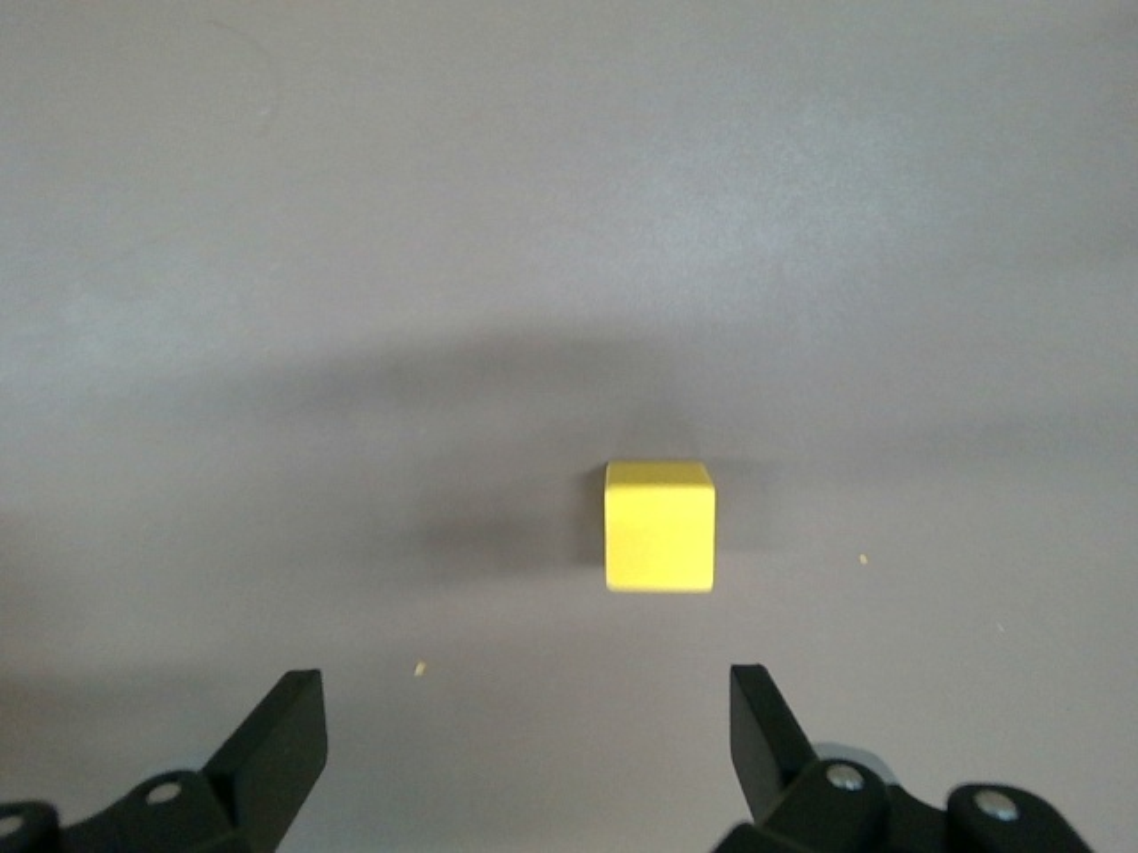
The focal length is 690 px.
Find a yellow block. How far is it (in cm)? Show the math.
Location: (658, 502)
Edges: (605, 526), (713, 526)
Size in the image = 713 - 605 = 108 px
True size ≈ 4.8 cm
Distance = focal length × true size / size in the image = 690 × 4.8 / 108 = 30.7 cm
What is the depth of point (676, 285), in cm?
33.4
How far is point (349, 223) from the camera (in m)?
0.338
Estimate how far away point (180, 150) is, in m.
0.337
